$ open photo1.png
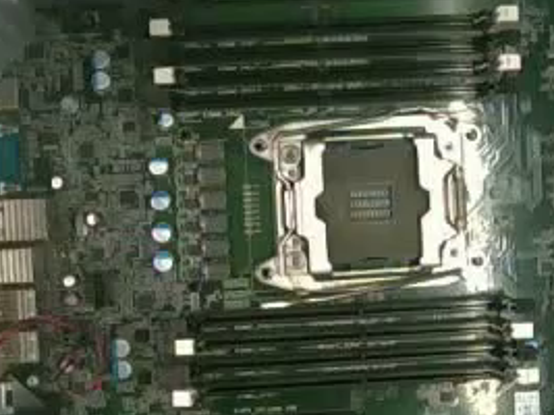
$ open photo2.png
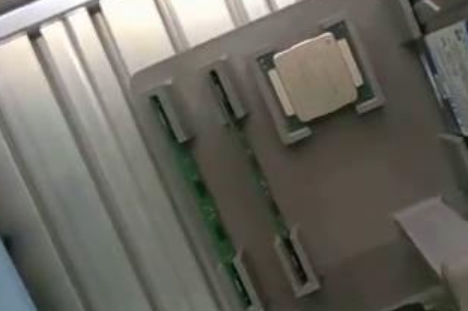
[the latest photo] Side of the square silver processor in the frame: right.
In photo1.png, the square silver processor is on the right.
